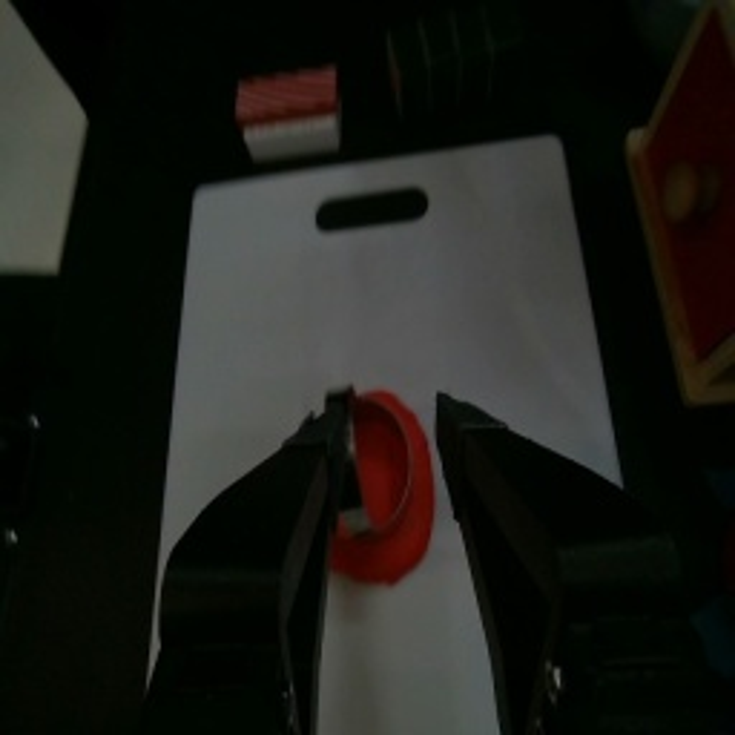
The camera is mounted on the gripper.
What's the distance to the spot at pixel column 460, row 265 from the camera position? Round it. 31 centimeters.
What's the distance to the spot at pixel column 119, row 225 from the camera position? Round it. 33 centimeters.
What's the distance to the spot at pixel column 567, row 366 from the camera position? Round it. 29 centimeters.
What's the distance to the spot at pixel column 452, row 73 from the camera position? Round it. 32 centimeters.
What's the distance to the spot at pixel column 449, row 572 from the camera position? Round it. 26 centimeters.
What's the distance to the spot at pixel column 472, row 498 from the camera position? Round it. 12 centimeters.
